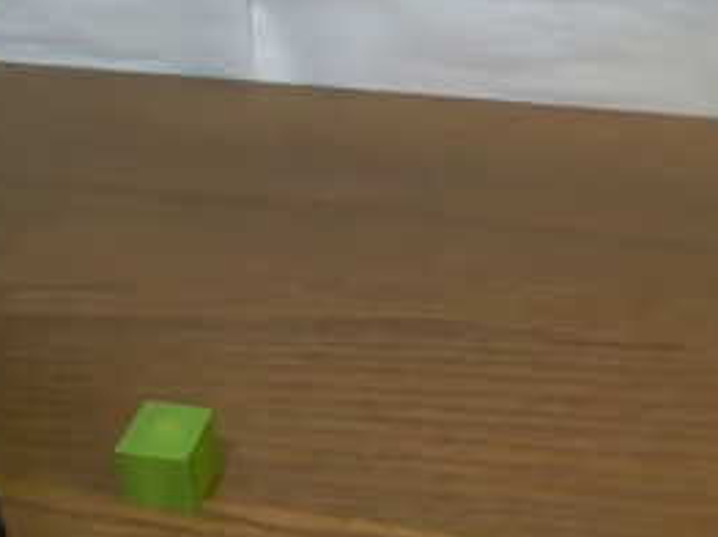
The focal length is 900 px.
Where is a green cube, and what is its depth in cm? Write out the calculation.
Location: (165, 447)
Endpoints: (164, 507), (173, 403)
Span in pixels = sqrt((173 - 164)**2 + (507 - 403)**2) = 104 px
Real span ~ 3.6 cm
Depth = focal length * real span / span in pixels = 900 * 3.6 / 104 = 31.2 cm
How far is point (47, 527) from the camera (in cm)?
30.9
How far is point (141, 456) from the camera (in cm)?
30.4
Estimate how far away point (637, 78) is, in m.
0.619
